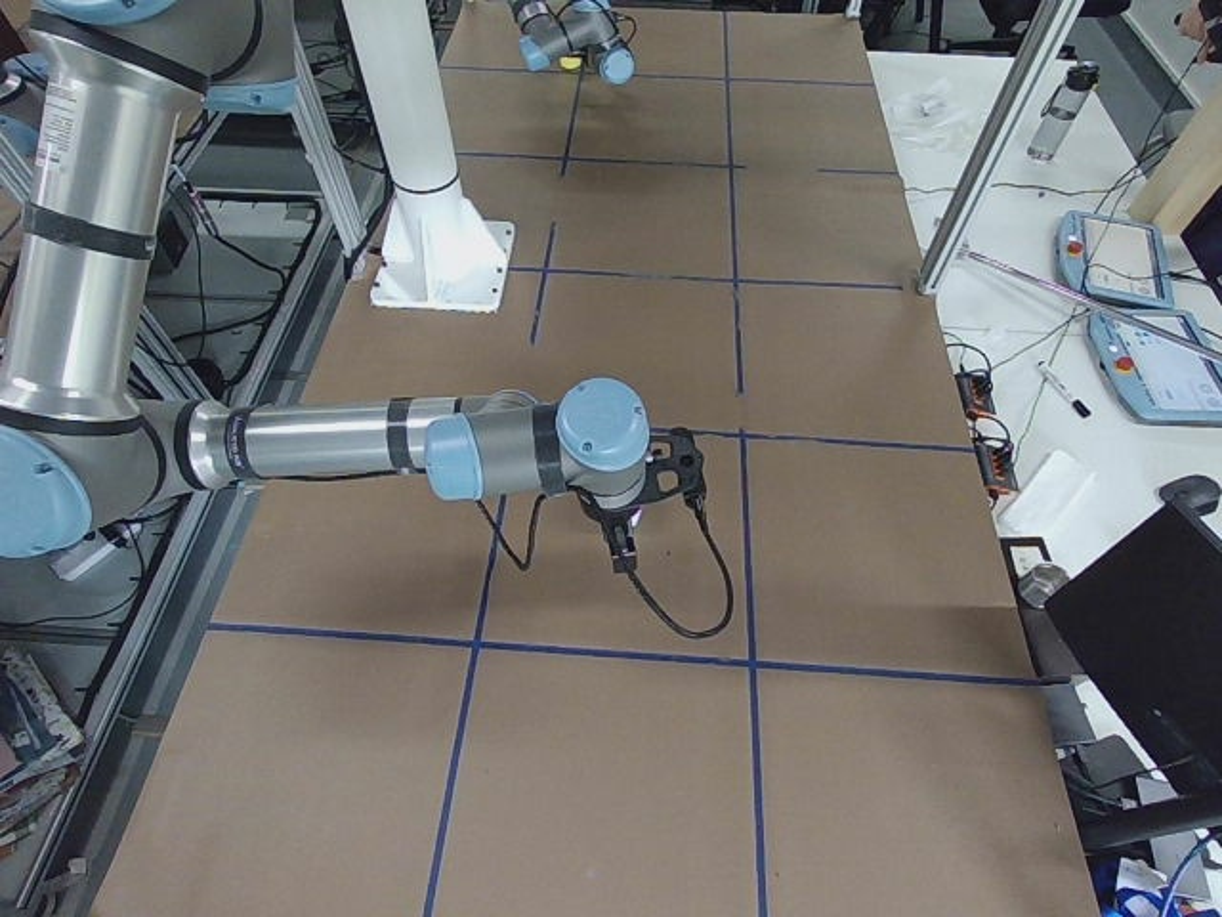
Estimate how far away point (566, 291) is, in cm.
144.9
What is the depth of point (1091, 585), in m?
0.910
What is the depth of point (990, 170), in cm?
119.4
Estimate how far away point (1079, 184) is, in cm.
184.5
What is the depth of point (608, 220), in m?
1.583
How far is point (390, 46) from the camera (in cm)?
106.3
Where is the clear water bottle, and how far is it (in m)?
(1066, 102), 1.811 m
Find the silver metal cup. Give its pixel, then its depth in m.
(1041, 581), 1.100 m
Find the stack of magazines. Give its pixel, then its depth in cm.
(39, 742), 151.9 cm
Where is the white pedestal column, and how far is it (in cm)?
(436, 251), 137.1 cm
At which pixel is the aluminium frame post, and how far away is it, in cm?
(1049, 33), 101.6 cm
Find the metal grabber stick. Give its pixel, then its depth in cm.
(1018, 274), 163.0 cm
